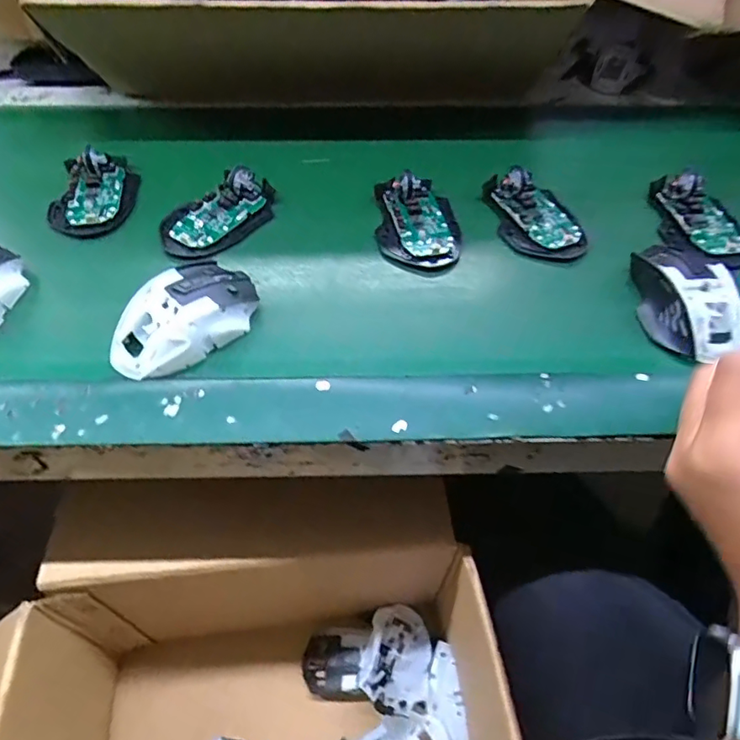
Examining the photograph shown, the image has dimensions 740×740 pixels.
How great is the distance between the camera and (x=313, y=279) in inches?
17.94

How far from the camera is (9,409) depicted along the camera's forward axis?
0.367 m

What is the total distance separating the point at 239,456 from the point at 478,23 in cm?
47.1

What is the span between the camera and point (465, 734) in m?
0.496

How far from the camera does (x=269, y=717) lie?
565mm

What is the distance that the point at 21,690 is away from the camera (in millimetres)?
400

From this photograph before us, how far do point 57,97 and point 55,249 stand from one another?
0.965 feet

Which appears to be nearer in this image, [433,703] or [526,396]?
[526,396]

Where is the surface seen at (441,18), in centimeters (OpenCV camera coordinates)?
(7.0, -34.2, 52.5)

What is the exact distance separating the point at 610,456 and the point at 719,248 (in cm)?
23.6

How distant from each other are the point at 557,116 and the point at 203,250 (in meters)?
0.444

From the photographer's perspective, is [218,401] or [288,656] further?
[288,656]

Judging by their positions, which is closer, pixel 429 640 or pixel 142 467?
pixel 142 467

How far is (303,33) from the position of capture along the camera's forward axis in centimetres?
55.7

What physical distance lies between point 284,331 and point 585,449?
236mm

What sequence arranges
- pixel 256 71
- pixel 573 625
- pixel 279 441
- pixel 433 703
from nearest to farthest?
pixel 279 441
pixel 573 625
pixel 433 703
pixel 256 71

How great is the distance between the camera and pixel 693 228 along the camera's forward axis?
1.608 ft

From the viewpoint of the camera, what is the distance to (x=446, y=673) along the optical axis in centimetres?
52.5

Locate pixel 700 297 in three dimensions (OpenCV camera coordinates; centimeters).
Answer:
(24.9, -5.5, 40.6)

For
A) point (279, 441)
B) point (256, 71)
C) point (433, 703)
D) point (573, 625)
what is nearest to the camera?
point (279, 441)

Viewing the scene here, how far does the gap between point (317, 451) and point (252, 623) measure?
332 mm

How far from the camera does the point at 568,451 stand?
1.222 feet

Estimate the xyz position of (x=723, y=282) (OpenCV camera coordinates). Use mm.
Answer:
(271, -67, 414)
